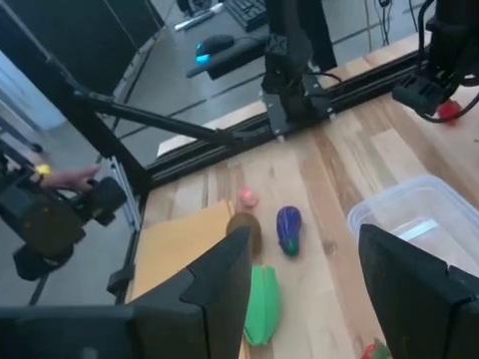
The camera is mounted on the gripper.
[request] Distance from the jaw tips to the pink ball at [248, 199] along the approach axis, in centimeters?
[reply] Around 39.1 centimeters to go.
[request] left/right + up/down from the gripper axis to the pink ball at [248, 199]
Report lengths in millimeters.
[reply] You'd move 56 millimeters to the left and 160 millimeters down.
